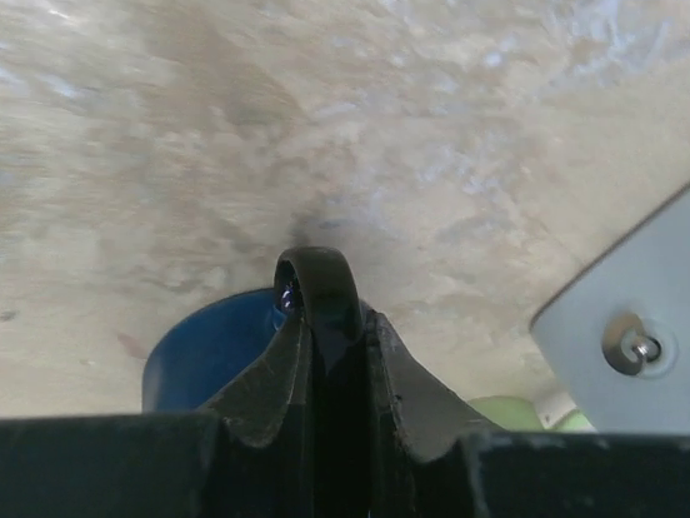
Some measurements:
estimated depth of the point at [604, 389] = 18.9 cm
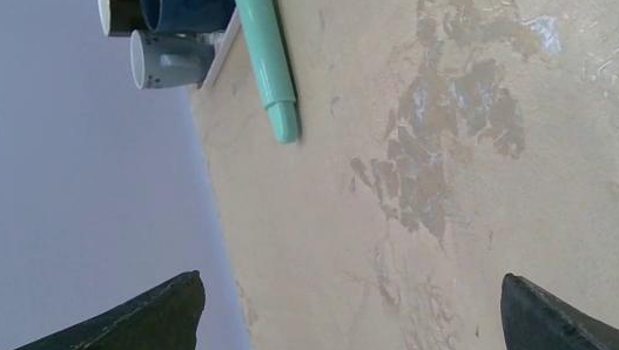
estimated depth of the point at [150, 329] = 11.6 cm
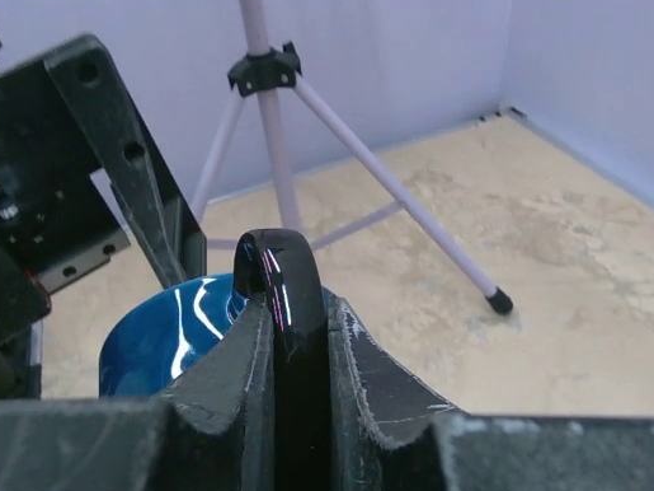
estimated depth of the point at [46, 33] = 61.6 cm
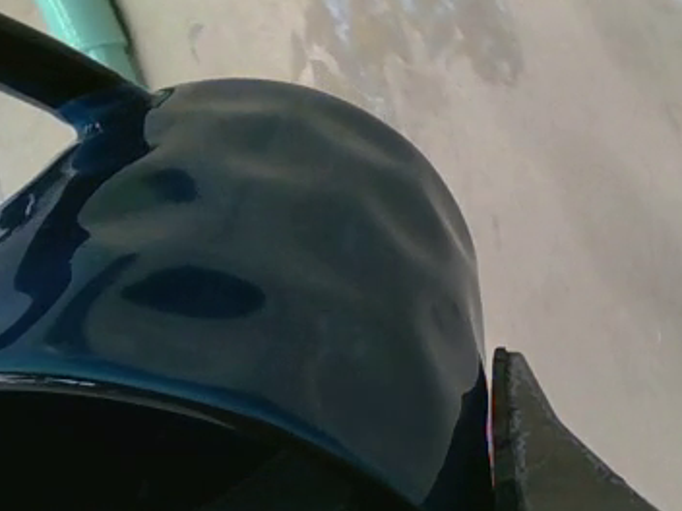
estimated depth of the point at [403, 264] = 11.8 cm
